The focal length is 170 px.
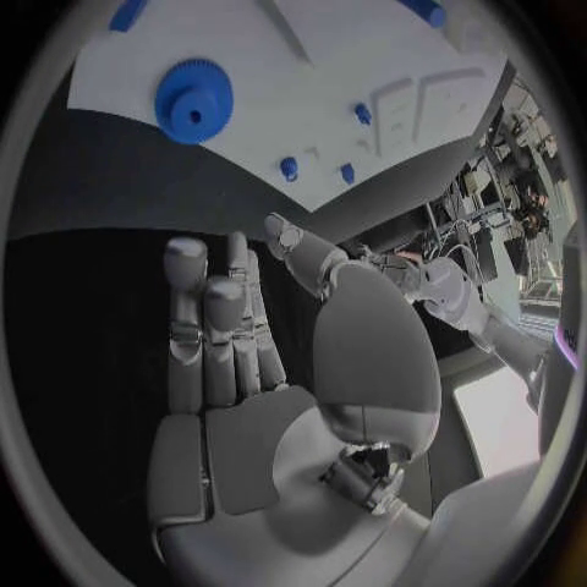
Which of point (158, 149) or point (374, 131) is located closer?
point (158, 149)

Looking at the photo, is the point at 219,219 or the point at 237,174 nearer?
the point at 237,174

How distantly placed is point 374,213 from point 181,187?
0.55 m

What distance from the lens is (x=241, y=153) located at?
0.15 m

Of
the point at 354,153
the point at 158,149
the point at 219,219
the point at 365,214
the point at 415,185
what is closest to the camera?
the point at 158,149

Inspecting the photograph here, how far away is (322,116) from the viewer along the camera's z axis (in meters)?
0.14

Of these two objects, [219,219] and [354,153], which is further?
[219,219]

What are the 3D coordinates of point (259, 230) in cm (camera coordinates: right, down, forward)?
(-6.7, -11.6, 37.0)

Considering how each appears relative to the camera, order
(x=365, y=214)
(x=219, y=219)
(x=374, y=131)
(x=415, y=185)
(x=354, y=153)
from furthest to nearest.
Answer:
1. (x=365, y=214)
2. (x=415, y=185)
3. (x=219, y=219)
4. (x=354, y=153)
5. (x=374, y=131)

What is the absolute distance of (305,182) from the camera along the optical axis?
0.806 feet

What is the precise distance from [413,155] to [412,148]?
32 millimetres

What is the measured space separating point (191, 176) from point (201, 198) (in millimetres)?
44

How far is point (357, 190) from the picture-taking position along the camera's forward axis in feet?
1.04

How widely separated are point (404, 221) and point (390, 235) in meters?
0.15

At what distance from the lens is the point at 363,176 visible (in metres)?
0.27

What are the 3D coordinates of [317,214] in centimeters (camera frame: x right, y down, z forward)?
(7.1, -15.6, 39.0)

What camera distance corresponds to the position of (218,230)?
298mm

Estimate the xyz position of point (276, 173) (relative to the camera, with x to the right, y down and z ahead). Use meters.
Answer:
(-0.016, -0.132, 0.204)

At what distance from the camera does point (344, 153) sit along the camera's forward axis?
198 mm

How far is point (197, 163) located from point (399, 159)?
32.3 centimetres

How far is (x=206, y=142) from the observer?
12.3 cm

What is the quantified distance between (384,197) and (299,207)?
263 mm

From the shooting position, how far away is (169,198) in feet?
0.55
